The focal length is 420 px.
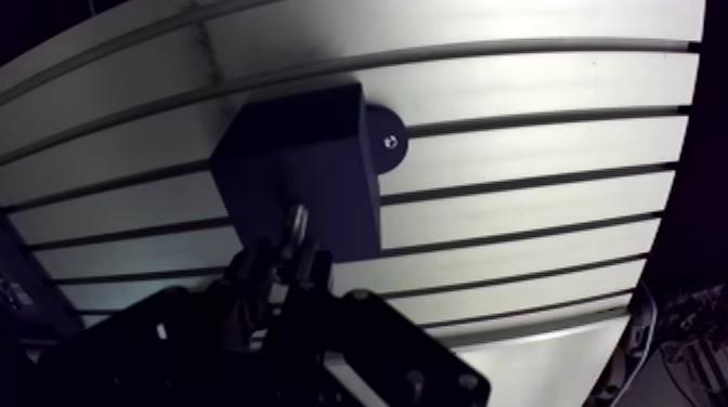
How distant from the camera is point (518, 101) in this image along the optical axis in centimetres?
23.9

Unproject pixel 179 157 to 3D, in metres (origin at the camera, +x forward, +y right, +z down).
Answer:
(0.268, -0.125, -0.040)

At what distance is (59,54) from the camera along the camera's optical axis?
21.4cm

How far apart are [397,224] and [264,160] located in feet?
0.451

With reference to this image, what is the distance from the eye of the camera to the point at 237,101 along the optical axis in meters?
0.243

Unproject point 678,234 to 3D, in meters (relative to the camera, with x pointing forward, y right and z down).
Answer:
(1.519, 1.491, 0.092)

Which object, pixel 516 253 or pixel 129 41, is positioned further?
pixel 516 253

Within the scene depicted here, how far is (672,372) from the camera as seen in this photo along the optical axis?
70.54 inches

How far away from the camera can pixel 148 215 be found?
299 millimetres

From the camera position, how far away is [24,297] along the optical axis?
0.369 metres

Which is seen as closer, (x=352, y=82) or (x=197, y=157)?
(x=352, y=82)

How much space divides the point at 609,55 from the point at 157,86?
28.9 centimetres

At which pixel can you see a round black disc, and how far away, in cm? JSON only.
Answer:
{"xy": [388, 141], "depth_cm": 24.4}

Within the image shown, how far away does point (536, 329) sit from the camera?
381 mm

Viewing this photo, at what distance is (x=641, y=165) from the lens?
26.3 centimetres

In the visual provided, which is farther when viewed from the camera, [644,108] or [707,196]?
[707,196]

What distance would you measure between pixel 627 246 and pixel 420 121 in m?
0.230

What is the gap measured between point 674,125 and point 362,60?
236mm
